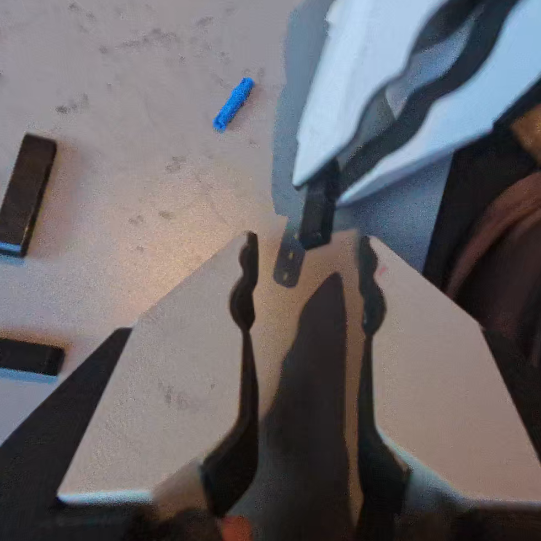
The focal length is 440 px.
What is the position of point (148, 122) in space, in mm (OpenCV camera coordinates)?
(-42, -52, 164)

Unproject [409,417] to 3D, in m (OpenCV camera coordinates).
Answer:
(0.024, 0.025, 0.072)

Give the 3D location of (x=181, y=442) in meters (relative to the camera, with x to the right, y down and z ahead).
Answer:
(-0.014, 0.027, 0.071)

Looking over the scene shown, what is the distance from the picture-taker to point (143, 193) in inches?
6.17

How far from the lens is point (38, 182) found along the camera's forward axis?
0.463 ft

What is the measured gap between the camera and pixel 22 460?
71mm

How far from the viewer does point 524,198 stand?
317 mm

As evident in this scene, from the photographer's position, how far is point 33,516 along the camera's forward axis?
0.063 meters

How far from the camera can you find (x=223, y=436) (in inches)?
2.81

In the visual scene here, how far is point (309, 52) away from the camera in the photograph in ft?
0.637

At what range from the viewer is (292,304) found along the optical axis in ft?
0.530

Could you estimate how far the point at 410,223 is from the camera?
186 millimetres
